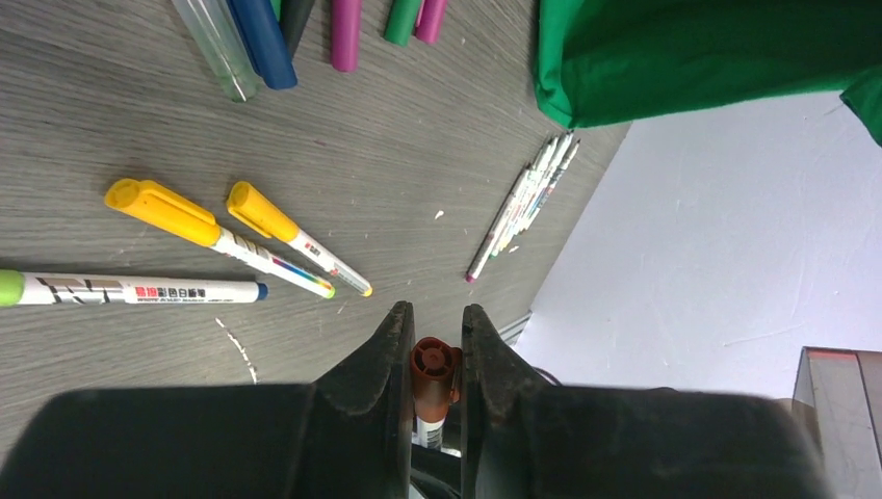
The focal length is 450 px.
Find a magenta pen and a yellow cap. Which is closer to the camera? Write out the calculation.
Magenta pen: pixel (347, 44), depth ~ 18.4 cm
Yellow cap: pixel (138, 198), depth ~ 14.7 cm
Comparison: 14.7 < 18.4
Answer: yellow cap
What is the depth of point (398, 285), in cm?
35.9
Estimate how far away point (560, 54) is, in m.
0.34
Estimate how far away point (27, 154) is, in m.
0.13
